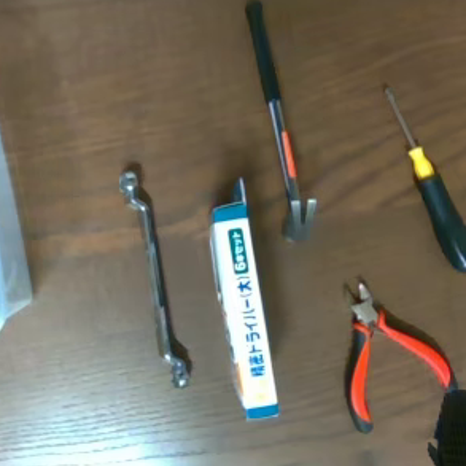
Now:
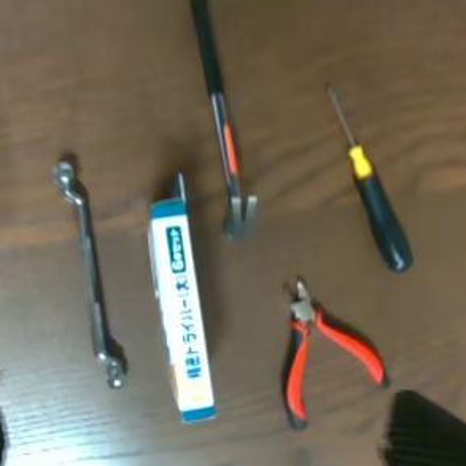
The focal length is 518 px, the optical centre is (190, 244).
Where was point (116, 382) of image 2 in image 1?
[181, 382]
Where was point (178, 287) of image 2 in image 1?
[241, 287]
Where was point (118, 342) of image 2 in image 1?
[182, 344]
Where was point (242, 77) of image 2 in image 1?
[299, 82]
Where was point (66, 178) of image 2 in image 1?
[130, 187]
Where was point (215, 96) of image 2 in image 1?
[272, 102]
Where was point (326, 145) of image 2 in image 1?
[386, 145]
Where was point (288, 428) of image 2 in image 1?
[353, 430]
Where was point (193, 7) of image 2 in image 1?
[248, 16]
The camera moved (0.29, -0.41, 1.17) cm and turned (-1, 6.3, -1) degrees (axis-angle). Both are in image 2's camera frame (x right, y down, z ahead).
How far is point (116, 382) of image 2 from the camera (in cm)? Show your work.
Same point in image 1: (181, 382)
Lens distortion: small
With the camera's turn undone = (181, 382) rotated by (1, -6.3, 1) degrees = (122, 373)
Shift in y = 373 - 382 = -9 px, too small to triangulate
Depth by eye ≈ 36.9 cm
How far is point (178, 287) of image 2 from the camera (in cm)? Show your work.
Same point in image 1: (241, 287)
Lens distortion: small
With the camera's turn undone = (241, 287) rotated by (1, -6.3, 1) degrees = (183, 278)
Shift in y = 278 - 287 = -9 px, too small to triangulate
Depth by eye ≈ 30.6 cm
